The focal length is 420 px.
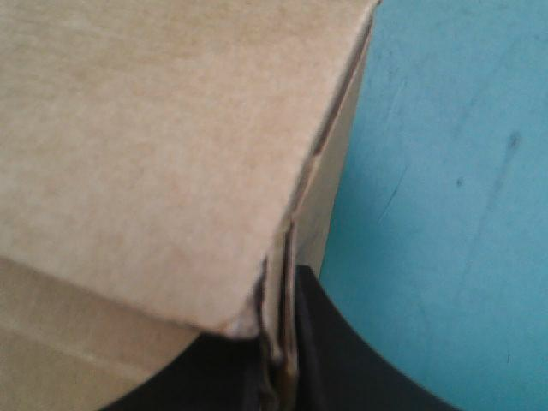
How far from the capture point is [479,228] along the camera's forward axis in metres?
0.239

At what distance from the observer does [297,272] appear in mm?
112

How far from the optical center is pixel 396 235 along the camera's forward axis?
247mm

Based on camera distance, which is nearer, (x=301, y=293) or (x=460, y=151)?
(x=301, y=293)

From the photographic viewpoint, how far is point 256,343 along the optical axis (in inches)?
3.13

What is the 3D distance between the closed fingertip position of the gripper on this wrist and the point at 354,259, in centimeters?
13.9

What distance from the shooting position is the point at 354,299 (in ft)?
0.832

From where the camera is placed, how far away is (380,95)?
0.802 ft

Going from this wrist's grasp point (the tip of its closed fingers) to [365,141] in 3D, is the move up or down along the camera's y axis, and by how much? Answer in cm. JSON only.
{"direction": "up", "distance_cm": 5.8}

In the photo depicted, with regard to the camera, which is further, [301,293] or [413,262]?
[413,262]

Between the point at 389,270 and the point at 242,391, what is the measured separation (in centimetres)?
20.0

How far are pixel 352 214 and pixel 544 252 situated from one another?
0.105m

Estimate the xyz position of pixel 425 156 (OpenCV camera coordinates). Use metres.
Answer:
(0.087, -0.017, 0.242)

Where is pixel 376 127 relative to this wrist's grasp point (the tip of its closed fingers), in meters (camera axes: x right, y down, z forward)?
(0.059, -0.066, 0.124)

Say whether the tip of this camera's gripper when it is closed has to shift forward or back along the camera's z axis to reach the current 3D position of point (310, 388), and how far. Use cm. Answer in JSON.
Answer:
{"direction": "back", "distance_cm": 5.7}

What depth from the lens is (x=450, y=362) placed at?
0.806ft

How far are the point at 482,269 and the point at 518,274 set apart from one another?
19 millimetres

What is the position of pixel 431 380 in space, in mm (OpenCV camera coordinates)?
(92, 113, 248)

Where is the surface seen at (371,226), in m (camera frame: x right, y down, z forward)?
(0.058, 0.024, 0.250)

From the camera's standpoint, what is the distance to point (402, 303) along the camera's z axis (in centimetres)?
24.9

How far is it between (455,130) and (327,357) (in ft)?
0.648

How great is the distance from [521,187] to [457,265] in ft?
0.180

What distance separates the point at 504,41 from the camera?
0.761ft

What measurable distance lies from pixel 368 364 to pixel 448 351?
0.664 feet
